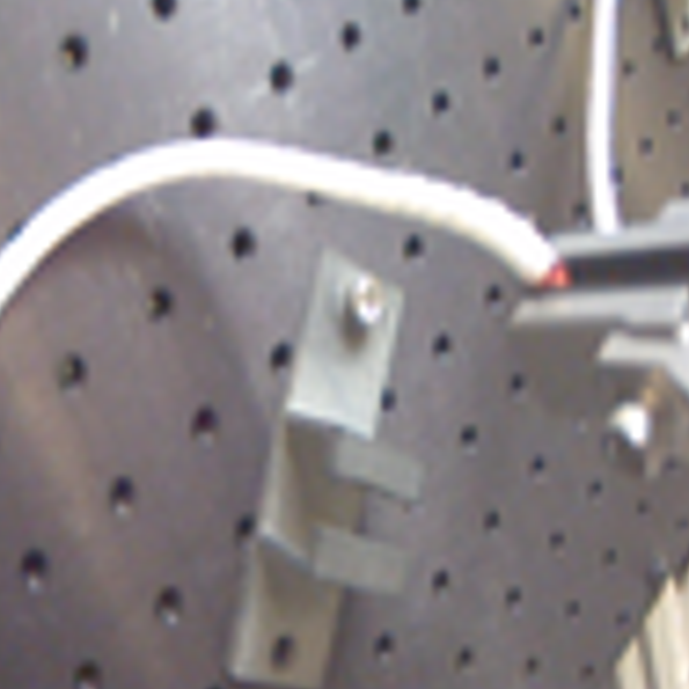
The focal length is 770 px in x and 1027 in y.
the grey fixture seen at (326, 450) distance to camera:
18.0 centimeters.
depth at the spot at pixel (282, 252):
20.0 centimeters.
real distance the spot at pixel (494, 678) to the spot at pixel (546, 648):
2.7 centimeters.
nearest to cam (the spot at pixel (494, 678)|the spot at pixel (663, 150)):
The spot at pixel (494, 678).
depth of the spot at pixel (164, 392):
18.3 centimeters.
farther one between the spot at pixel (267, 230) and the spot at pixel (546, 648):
The spot at pixel (546, 648).
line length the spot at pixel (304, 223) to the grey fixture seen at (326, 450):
4.9 centimeters.
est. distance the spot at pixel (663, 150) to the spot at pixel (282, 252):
18.4 centimeters.
